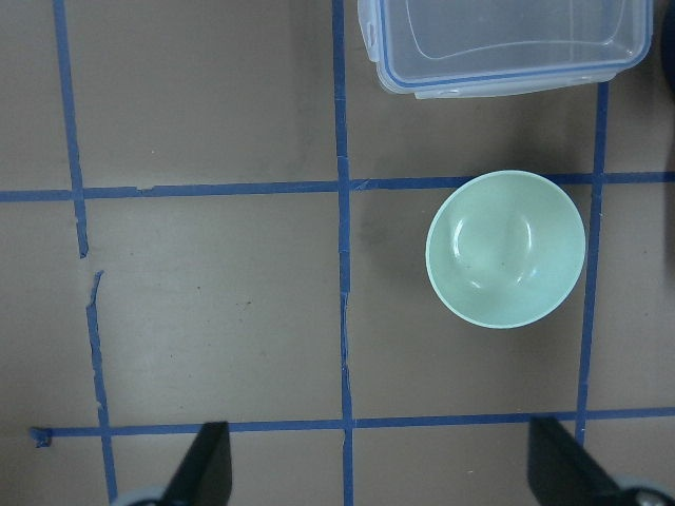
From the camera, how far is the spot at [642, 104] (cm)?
About 44.4 cm
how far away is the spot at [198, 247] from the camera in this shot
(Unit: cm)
About 46.3 cm
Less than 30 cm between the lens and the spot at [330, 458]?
No
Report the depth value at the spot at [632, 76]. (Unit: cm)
About 43.9 cm
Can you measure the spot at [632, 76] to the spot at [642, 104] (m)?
About 0.028 m
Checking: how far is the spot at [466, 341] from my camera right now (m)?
About 0.484 m
